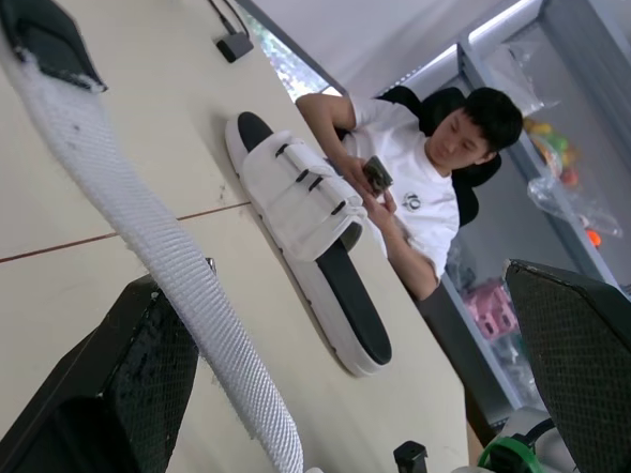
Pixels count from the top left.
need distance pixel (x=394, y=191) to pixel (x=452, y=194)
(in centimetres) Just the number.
22.0

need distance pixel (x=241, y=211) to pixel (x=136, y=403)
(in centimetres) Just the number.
27.9

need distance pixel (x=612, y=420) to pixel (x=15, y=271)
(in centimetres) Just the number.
18.9

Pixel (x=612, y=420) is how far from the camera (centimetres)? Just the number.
6.4

